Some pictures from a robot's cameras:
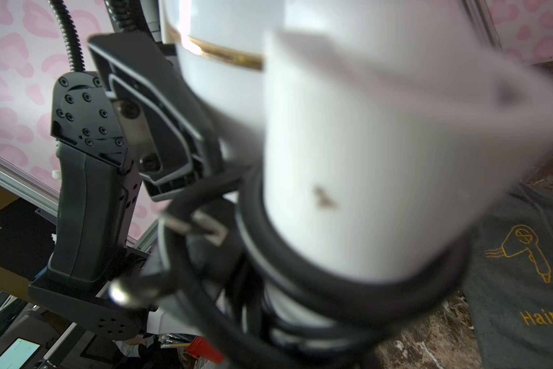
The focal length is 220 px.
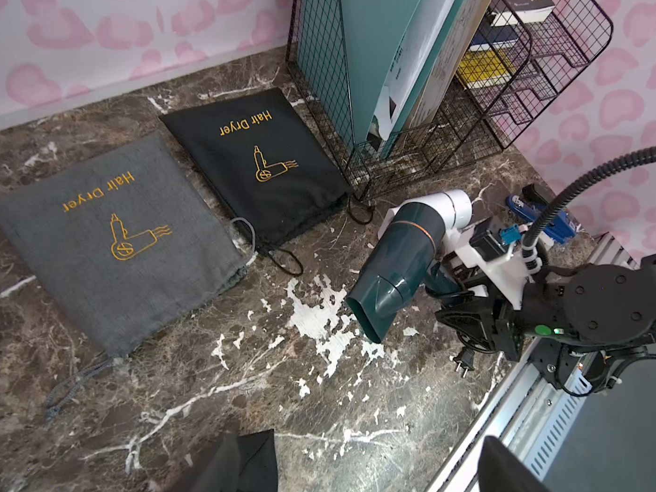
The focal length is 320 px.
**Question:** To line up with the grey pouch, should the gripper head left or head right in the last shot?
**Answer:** left

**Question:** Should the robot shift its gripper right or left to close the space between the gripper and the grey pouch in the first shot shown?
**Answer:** right

